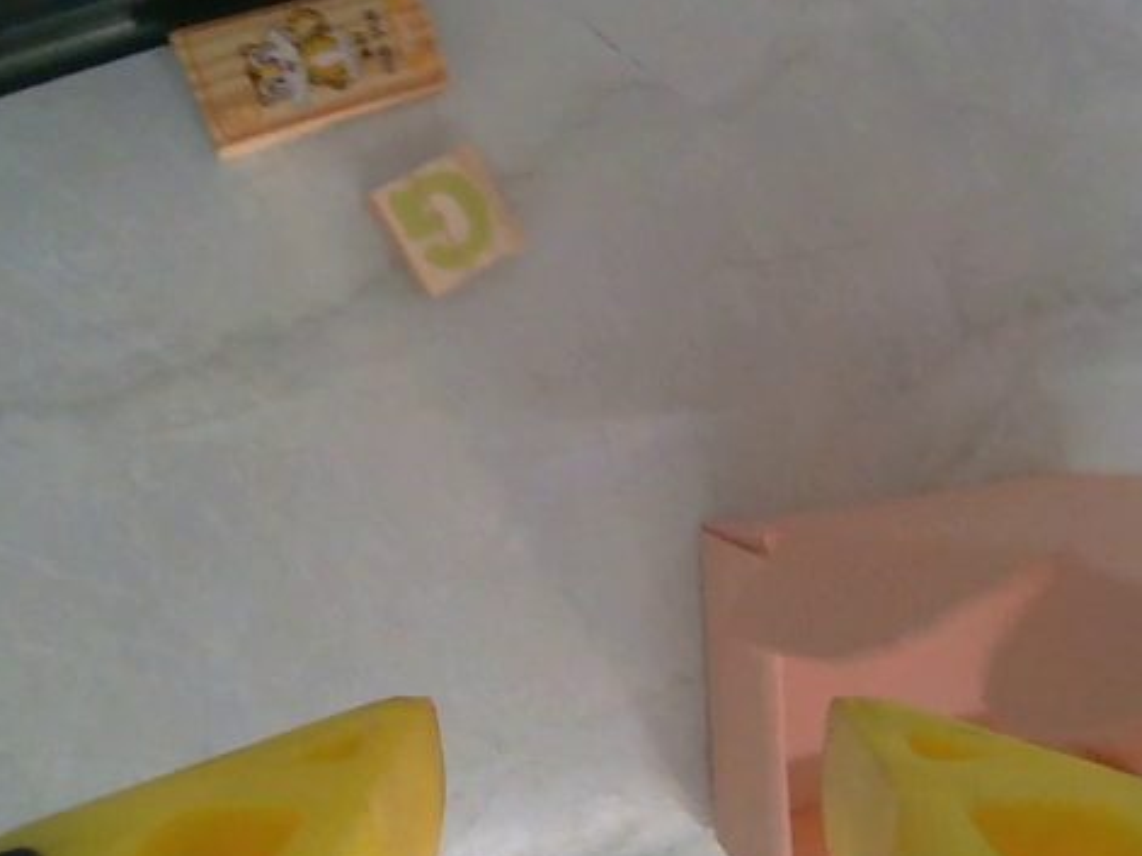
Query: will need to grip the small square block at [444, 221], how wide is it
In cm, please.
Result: 3.0 cm
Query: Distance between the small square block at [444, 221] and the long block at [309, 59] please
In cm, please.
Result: 5.0 cm
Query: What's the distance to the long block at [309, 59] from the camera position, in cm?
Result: 23.0 cm
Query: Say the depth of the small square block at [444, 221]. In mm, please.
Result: 245 mm
